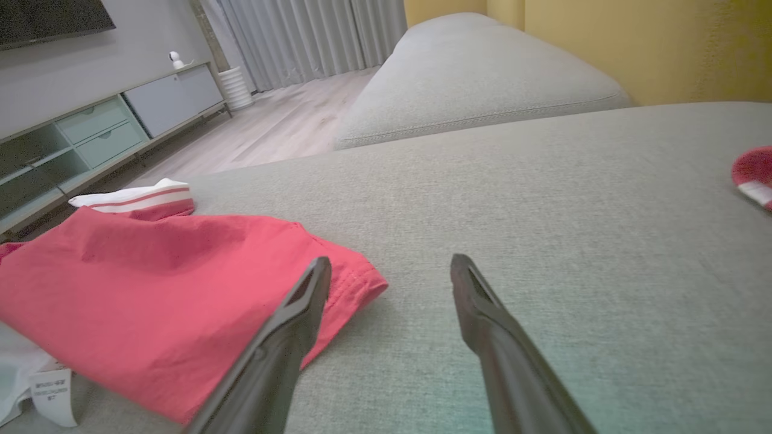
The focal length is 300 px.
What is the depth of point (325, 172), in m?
0.332
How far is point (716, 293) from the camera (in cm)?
13.4
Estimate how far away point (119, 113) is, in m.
1.801
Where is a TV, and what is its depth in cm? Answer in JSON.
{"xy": [73, 18], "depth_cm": 174.2}
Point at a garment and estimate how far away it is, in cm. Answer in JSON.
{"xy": [143, 293], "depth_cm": 19.3}
